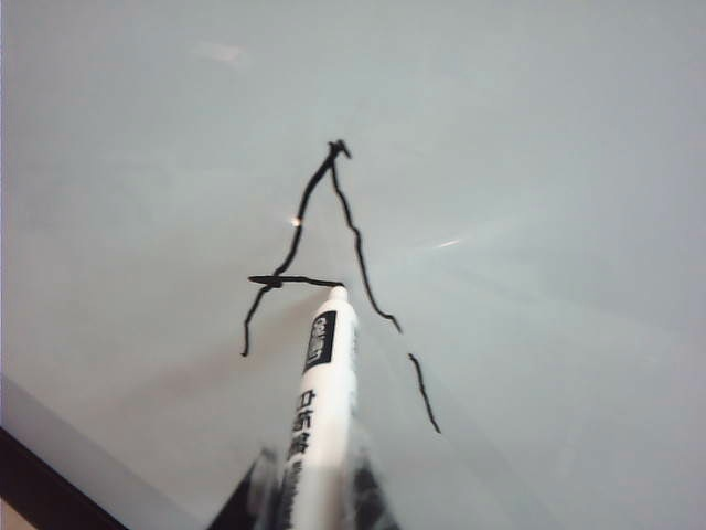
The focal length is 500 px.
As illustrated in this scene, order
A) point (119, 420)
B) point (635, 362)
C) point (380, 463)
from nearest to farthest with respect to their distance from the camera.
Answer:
point (635, 362) < point (380, 463) < point (119, 420)

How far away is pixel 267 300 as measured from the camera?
213 millimetres

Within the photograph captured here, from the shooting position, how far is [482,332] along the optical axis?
6.69 inches

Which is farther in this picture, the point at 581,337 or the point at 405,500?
the point at 405,500

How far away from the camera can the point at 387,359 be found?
19.3 cm

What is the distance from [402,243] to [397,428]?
3.13 inches

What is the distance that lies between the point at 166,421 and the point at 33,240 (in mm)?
126

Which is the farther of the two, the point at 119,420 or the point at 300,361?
the point at 119,420

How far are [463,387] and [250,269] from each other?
0.098 meters

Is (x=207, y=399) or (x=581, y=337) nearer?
(x=581, y=337)

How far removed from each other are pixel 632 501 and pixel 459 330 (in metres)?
0.077

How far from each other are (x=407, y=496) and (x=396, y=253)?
0.109m

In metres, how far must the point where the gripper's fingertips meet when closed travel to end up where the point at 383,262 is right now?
0.093

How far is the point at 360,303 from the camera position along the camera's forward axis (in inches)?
7.45

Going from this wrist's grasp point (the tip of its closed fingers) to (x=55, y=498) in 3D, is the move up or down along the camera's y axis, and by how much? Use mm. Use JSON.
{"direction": "down", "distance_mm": 146}

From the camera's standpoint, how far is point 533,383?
0.547 ft

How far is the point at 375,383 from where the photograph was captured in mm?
200

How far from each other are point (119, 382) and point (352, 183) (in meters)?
0.209

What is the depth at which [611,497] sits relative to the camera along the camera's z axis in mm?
167

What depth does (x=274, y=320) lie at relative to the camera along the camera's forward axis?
0.215 meters

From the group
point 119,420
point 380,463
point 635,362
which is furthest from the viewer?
point 119,420

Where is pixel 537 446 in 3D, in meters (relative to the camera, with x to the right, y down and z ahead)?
(0.062, 0.063, 0.174)

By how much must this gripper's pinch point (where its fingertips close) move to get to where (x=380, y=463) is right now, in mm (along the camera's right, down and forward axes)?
(18, 48, 118)

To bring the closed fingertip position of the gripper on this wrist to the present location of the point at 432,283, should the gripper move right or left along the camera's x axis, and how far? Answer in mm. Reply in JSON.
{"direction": "right", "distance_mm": 34}

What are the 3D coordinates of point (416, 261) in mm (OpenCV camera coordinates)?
(20, -1, 173)

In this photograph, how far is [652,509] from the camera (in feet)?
0.528

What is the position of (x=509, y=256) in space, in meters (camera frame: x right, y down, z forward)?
(0.047, -0.002, 0.157)
